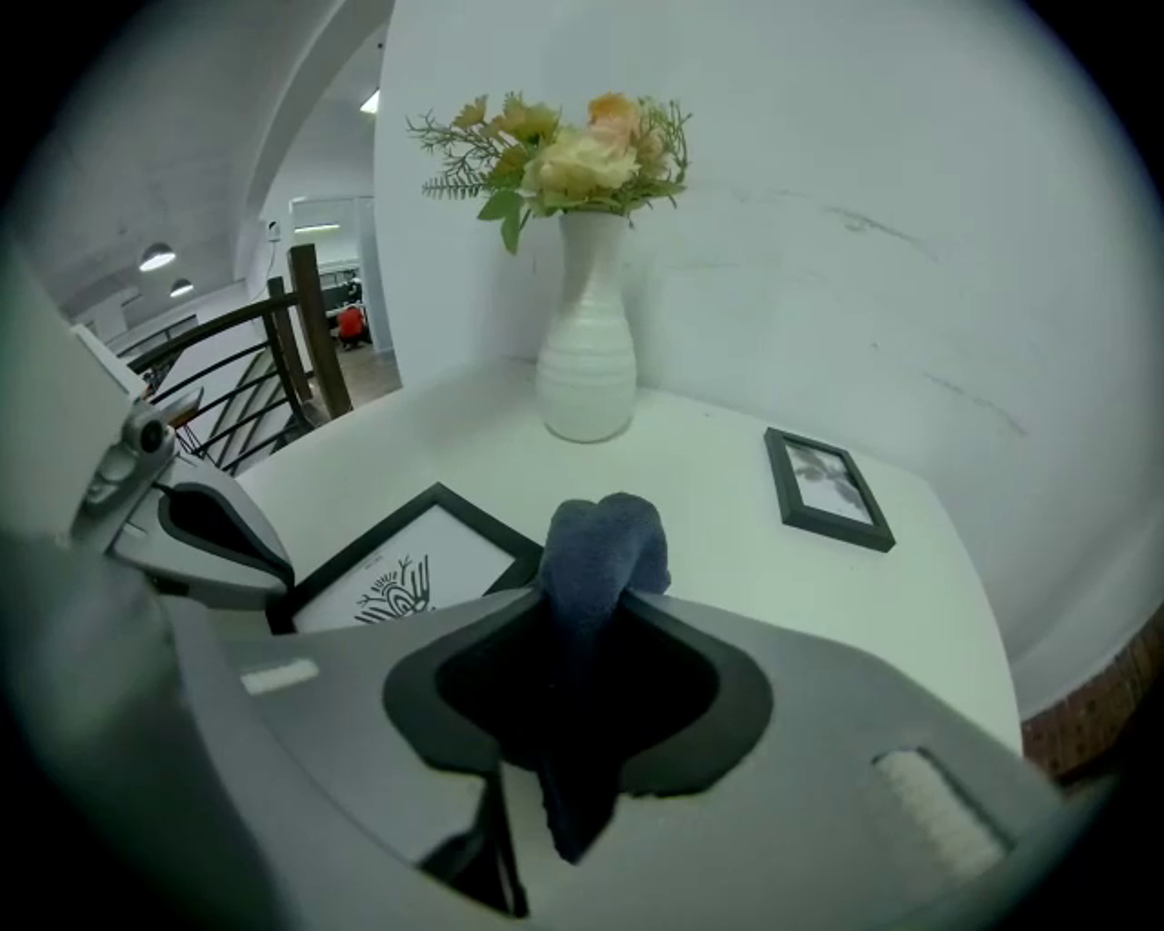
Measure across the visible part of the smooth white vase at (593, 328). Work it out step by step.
True size ≈ 7.2 cm
Edge pixels: (548, 328), (630, 328)
Size in the image = 630 - 548 = 82 px
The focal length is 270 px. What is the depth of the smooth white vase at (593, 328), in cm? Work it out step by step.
Distance = focal length · true size / size in the image = 270 · 7.2 / 82 = 23.7 cm
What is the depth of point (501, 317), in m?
0.474
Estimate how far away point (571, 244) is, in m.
0.185
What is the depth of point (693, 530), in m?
0.189
